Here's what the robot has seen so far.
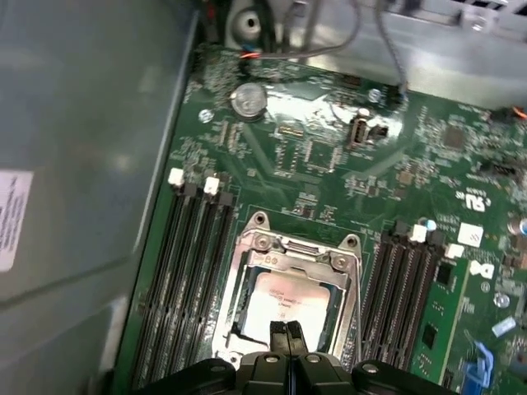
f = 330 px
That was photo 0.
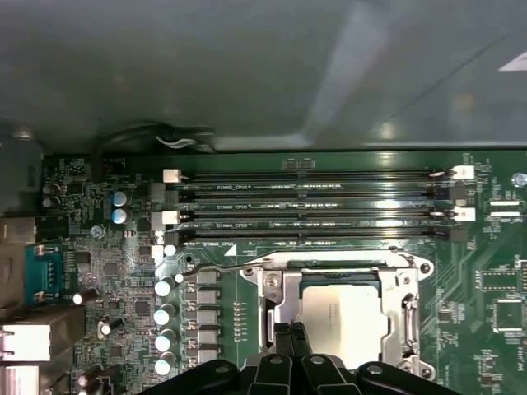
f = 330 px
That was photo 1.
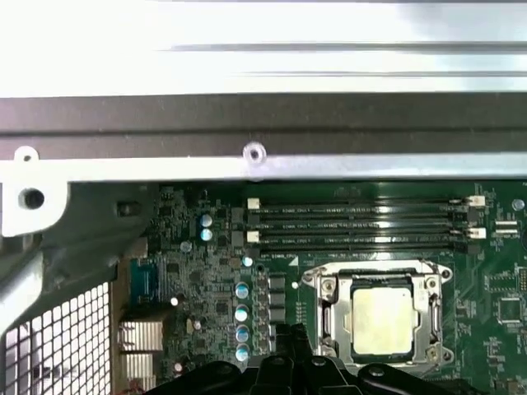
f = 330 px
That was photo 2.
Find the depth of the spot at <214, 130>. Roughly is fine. 71mm
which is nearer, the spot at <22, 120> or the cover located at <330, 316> The spot at <22, 120>
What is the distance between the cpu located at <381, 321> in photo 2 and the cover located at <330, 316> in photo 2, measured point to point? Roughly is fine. 33mm
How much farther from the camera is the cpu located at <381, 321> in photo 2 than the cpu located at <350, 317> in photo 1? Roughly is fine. 46mm
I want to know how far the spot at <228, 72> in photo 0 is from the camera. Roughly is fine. 195mm
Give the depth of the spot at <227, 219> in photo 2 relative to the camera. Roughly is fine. 219mm
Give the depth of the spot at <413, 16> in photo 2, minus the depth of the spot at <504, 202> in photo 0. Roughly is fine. 55mm
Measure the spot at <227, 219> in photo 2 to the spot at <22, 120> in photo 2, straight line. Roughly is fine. 154mm
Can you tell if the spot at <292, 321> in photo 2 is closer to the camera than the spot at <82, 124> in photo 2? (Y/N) N
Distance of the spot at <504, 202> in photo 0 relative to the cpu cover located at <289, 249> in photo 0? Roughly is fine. 129mm
